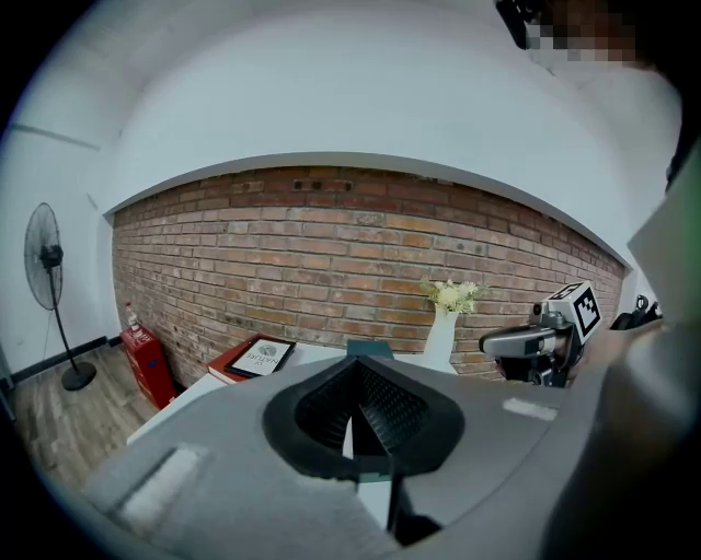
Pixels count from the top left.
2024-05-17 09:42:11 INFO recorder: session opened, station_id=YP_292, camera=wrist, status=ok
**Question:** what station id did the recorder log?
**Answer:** YP_292

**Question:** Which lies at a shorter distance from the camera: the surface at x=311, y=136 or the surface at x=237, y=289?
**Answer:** the surface at x=311, y=136

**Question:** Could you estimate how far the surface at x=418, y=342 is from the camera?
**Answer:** approx. 61.5 centimeters

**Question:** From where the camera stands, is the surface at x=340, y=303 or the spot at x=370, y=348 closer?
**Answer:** the spot at x=370, y=348

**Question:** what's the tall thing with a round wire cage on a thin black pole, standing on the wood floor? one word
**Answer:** Fan

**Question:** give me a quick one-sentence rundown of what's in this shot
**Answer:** A wide fisheye view past a grey gripper with black jaws shows a white table with books and a white vase of pale flowers, another gripper-like device with a black and white marker on the right, a brick wall behind, and a standing fan and red cabinet on the left.

